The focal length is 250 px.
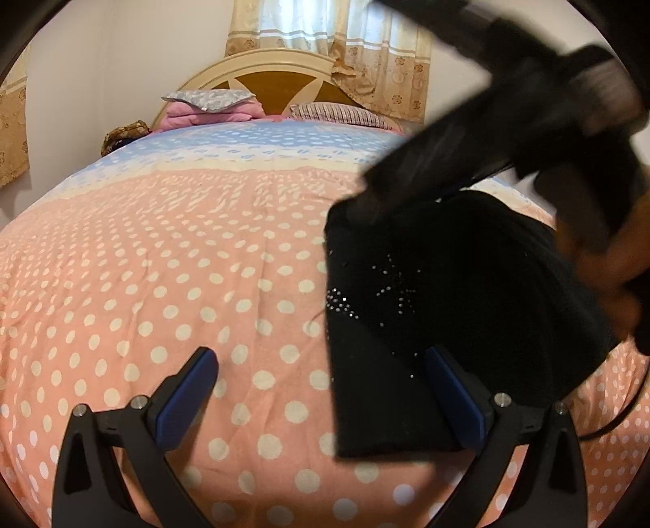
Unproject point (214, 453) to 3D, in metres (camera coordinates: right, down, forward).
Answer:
(-0.041, 0.069, 0.074)

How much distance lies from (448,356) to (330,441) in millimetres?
61

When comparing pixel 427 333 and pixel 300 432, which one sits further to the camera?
pixel 427 333

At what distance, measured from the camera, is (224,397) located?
93 millimetres

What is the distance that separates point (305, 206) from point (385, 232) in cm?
9.8

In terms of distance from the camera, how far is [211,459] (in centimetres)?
7.3

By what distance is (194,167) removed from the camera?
0.36 meters

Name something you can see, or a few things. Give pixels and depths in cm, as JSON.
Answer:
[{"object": "pants", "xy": [439, 309], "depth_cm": 12.8}, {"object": "bedspread", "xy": [183, 284], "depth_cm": 14.3}]

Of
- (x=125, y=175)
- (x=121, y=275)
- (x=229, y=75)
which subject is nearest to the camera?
(x=121, y=275)

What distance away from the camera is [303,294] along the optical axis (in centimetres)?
14.5

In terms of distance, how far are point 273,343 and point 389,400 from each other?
0.06 meters

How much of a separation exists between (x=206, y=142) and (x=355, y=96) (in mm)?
1321

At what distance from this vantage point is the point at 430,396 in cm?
9.3

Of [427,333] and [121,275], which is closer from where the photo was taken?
[427,333]

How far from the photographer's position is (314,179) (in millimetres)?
325

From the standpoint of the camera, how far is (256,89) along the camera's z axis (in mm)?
1274

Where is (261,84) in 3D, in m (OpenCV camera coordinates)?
(-0.376, -1.292, 1.258)

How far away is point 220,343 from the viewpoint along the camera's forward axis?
4.50 inches
